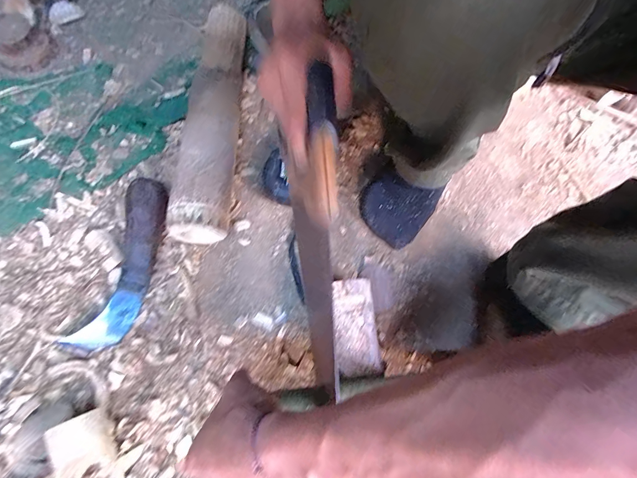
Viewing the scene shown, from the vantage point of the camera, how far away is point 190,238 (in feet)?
1.521

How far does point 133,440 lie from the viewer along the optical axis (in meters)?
0.385

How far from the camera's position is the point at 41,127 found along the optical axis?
1.752 ft

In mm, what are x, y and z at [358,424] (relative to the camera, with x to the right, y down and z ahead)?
(21, 98, 186)

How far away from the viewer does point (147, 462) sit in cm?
38.0

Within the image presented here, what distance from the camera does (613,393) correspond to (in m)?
0.122

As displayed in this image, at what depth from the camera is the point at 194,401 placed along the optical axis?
40.4 centimetres

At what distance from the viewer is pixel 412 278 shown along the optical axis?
0.458m

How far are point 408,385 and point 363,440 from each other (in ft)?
0.120

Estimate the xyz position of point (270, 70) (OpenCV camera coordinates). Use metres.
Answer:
(-0.042, -0.150, 0.311)

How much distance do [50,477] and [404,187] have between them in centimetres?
50.7

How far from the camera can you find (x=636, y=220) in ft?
0.862

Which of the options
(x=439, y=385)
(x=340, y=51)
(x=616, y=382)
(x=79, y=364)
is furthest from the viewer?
(x=79, y=364)

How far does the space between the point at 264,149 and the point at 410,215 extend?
0.237 metres

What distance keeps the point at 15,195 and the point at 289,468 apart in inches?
20.26

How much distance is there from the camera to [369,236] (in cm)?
47.9

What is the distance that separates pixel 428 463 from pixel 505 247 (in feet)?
1.265

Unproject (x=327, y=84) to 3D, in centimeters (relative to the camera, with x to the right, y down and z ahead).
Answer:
(0.8, -13.6, 30.7)

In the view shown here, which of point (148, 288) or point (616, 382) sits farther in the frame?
point (148, 288)

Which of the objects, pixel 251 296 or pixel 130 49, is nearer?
pixel 251 296

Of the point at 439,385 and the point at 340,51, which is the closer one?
the point at 439,385

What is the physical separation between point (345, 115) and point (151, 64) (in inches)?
17.35

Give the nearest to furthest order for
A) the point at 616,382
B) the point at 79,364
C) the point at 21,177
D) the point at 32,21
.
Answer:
the point at 616,382 < the point at 79,364 < the point at 21,177 < the point at 32,21
